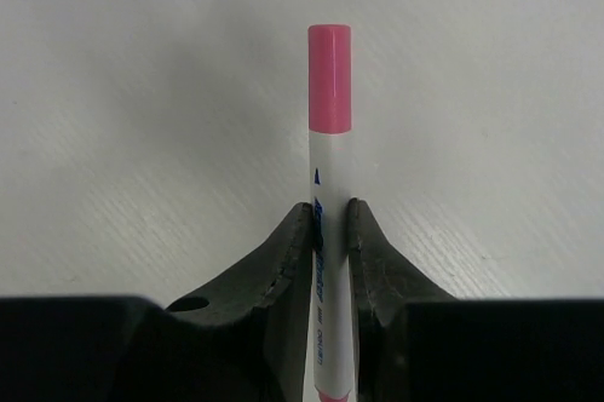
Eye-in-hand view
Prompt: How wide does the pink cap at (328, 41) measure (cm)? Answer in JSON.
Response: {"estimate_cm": 1.2}

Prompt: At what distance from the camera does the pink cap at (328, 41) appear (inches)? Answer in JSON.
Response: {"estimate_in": 5.3}

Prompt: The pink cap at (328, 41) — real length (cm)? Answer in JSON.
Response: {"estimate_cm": 3.0}

